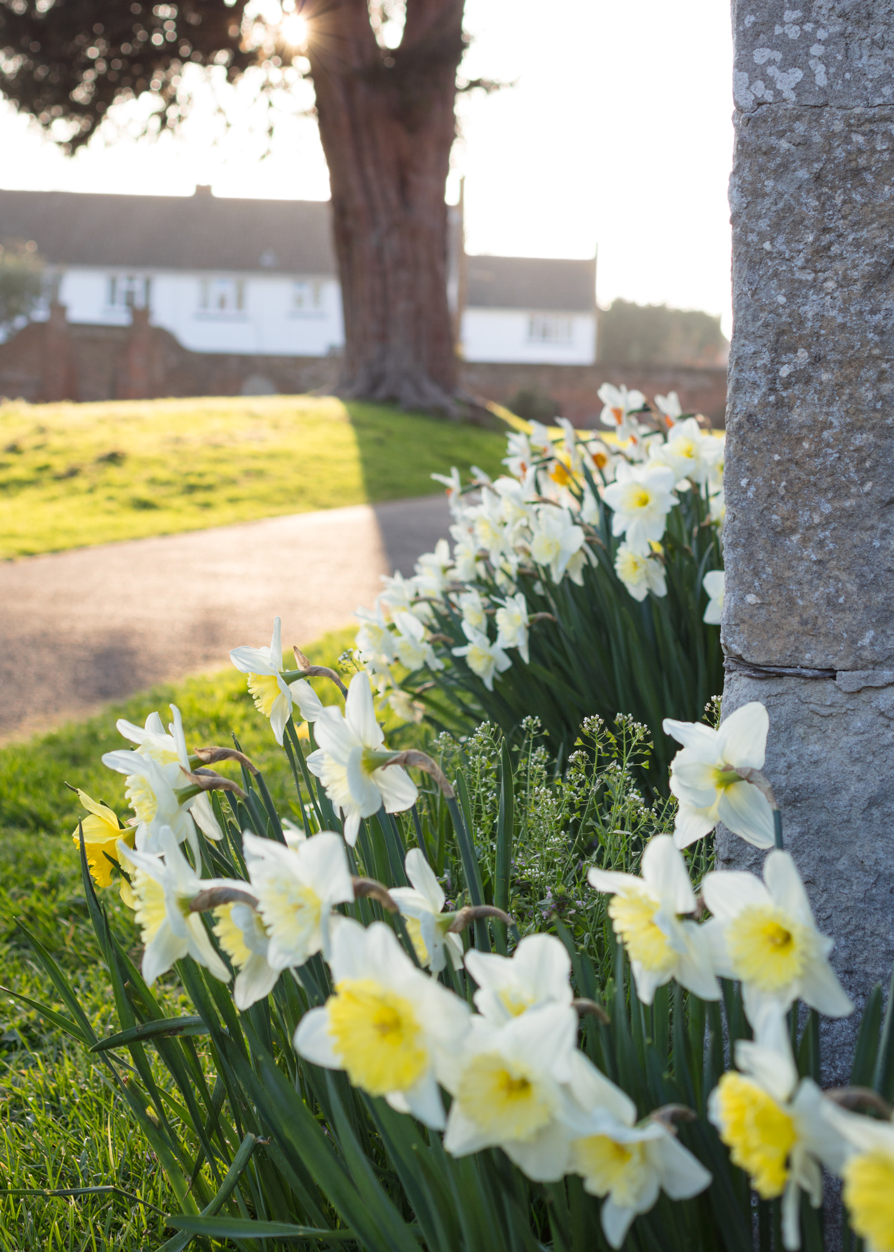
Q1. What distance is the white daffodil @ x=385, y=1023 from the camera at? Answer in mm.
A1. Estimated at 549 mm.

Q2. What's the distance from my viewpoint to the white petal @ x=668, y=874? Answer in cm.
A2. I'd say 59.5 cm.

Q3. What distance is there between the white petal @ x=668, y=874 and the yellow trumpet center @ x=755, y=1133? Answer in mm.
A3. It's about 113 mm.

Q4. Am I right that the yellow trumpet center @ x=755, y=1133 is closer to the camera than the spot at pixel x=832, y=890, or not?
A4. yes

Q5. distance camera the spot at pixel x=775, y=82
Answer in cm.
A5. Maybe 72.6 cm.

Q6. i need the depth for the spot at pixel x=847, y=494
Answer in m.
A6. It's about 0.725 m away.

